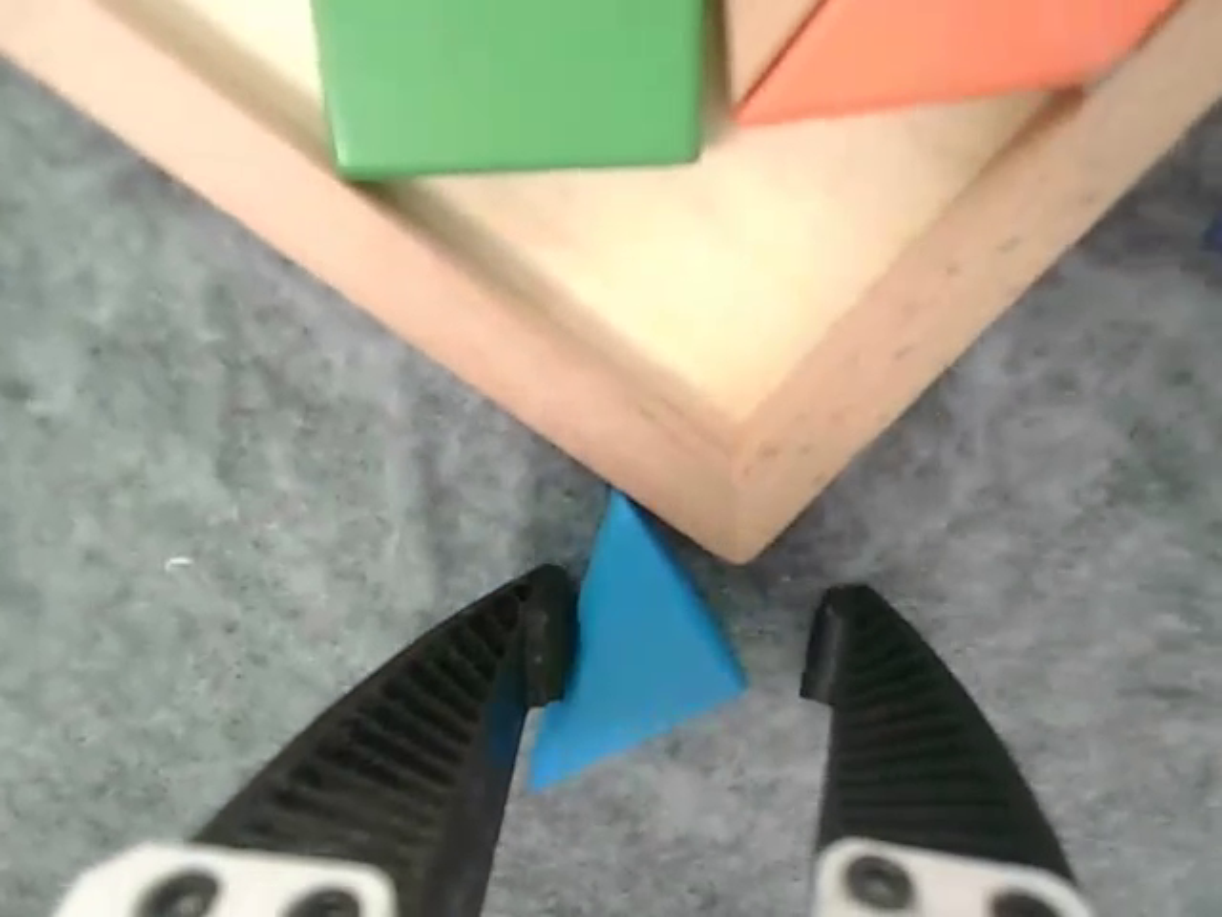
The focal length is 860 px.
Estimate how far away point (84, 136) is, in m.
0.091
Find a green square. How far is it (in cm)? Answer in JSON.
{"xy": [506, 79], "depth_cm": 7.8}
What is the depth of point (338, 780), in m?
0.085
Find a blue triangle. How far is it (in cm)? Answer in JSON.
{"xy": [640, 660], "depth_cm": 11.0}
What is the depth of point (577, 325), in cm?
9.7
